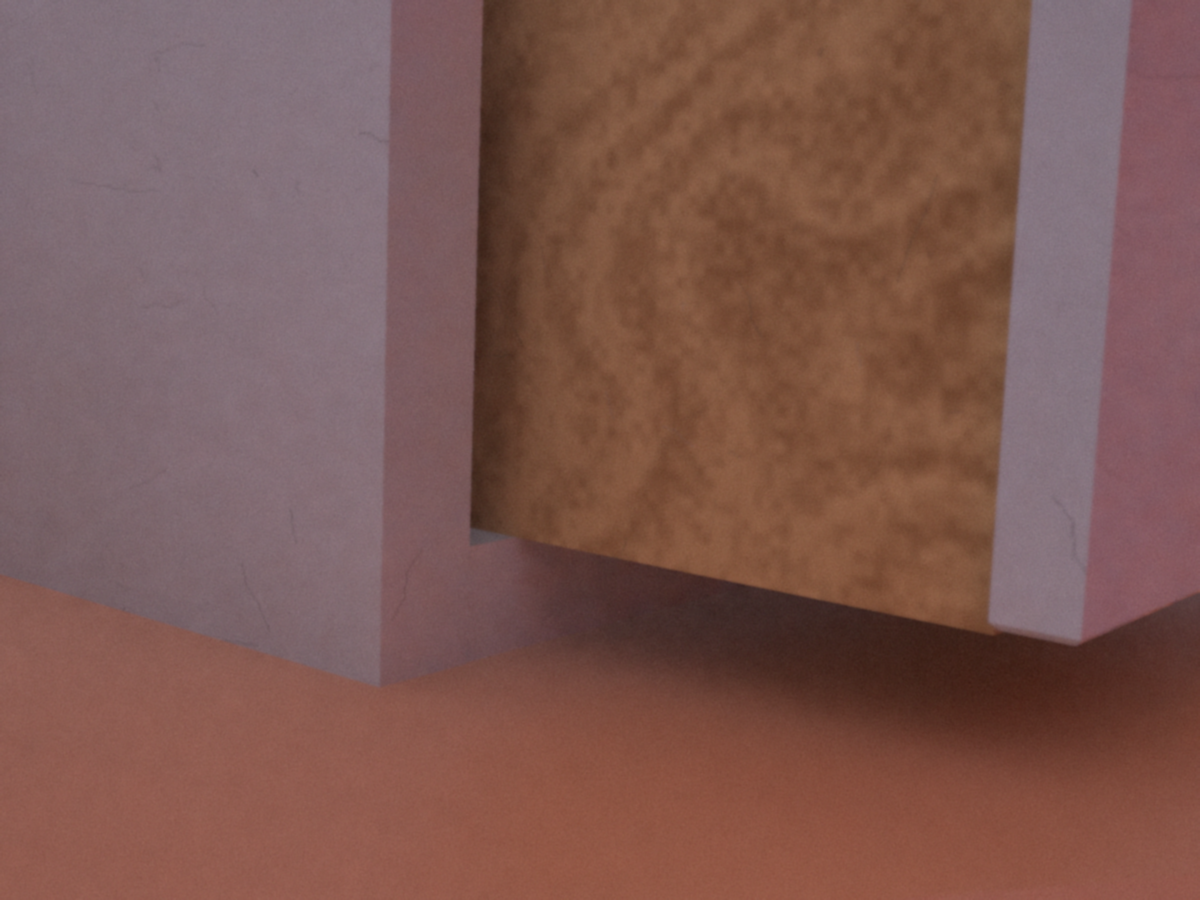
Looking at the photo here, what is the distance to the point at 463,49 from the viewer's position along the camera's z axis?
239 millimetres

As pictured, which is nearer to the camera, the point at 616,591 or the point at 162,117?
the point at 162,117

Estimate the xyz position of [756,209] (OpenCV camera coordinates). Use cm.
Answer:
(2.1, -3.2, 22.7)

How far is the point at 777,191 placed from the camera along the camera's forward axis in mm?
225

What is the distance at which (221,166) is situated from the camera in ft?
0.828

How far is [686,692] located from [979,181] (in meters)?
0.084

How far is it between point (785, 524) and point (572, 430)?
0.039 m

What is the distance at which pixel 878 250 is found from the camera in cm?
21.6

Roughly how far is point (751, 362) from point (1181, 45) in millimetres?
67

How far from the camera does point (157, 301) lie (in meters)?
0.265

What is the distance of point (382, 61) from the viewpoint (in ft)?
0.752

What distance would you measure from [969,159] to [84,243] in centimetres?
14.6

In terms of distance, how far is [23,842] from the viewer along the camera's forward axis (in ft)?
0.591

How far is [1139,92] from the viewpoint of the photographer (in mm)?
196

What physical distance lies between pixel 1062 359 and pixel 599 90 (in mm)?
80

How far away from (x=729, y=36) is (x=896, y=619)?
0.364 feet

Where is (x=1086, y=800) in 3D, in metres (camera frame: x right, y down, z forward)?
(0.059, 0.042, 0.205)

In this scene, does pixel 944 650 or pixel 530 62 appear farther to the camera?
pixel 944 650

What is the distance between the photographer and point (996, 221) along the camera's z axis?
20.6 centimetres

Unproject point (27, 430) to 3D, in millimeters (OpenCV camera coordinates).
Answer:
(-98, -3, 291)
